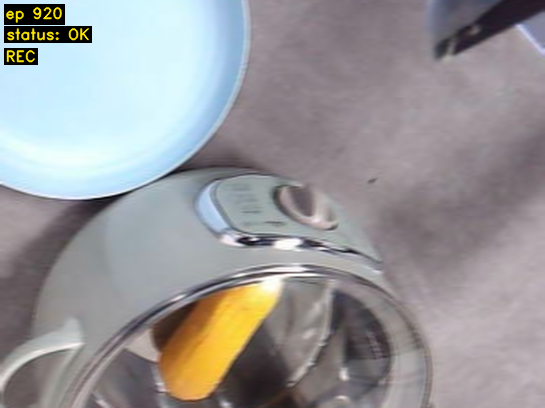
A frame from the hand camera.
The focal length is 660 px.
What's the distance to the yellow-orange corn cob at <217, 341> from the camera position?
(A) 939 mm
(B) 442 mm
B
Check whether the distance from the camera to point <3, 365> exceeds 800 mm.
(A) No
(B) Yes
A
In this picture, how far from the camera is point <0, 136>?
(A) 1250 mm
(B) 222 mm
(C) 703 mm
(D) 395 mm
D
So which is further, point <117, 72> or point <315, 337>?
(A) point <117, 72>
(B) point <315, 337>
B
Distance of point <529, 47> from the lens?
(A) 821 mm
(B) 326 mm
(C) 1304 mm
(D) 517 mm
D
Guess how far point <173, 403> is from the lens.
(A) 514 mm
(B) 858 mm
A
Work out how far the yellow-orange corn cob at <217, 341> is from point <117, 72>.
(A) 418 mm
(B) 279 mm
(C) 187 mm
C
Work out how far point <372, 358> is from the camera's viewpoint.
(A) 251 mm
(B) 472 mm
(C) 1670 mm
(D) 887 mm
B
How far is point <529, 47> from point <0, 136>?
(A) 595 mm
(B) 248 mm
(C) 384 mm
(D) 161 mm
C
